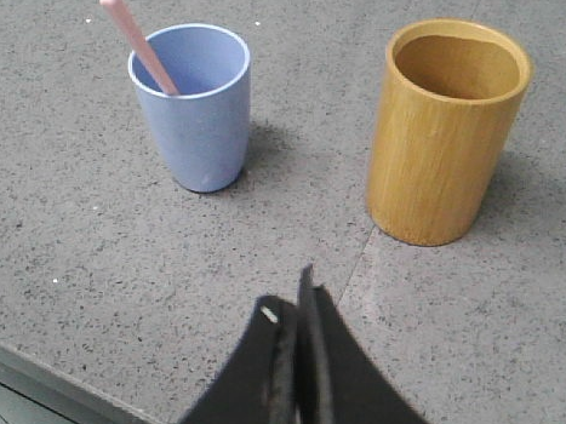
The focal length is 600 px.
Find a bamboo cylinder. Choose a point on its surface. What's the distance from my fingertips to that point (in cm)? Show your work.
Where the fingertips would meet: pixel (298, 338), depth ~ 11.7 cm
Bamboo cylinder: pixel (458, 76), depth ~ 39.2 cm
Forward = object depth - fingertip depth = 39.2 - 11.7 = 27.5 cm
Right of the fingertips ~ 11.2 cm
Down from the fingertips ~ -9.6 cm
Straight-line distance = sqrt(forward**2 + right**2 + down**2) = sqrt(27.5**2 + 11.2**2 + (-9.6)**2) = 31.2 cm
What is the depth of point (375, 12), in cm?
61.2
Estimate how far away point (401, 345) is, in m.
0.367
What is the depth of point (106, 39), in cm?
58.5
